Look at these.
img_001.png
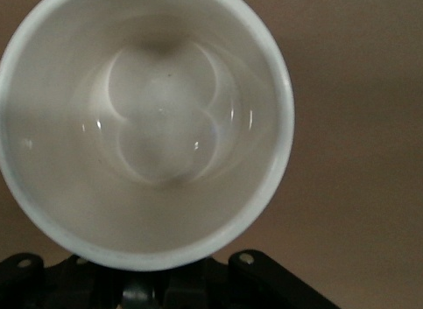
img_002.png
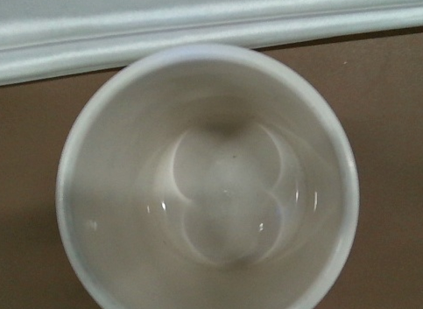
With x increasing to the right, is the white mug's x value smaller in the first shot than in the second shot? yes
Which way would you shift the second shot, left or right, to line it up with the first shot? left
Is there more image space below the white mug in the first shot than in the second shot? yes
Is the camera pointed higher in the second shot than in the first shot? yes
